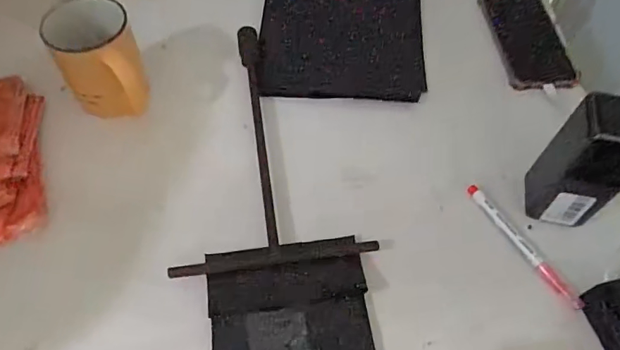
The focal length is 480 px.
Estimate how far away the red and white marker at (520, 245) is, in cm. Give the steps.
Edges: (467, 187), (580, 309)
Actual span across the view ≈ 15.3 cm
Span in pixels = √((580 - 467)² + (309 - 187)²) = 166 px
Distance from the camera = focal length × actual span / span in pixels = 480 × 15.3 / 166 = 44.2 cm
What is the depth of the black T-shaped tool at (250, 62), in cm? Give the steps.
Edges: (251, 27), (251, 269)
Actual span across the view ≈ 24.9 cm
Span in pixels = 269 - 27 = 242 px
Distance from the camera = focal length × actual span / span in pixels = 480 × 24.9 / 242 = 49.4 cm
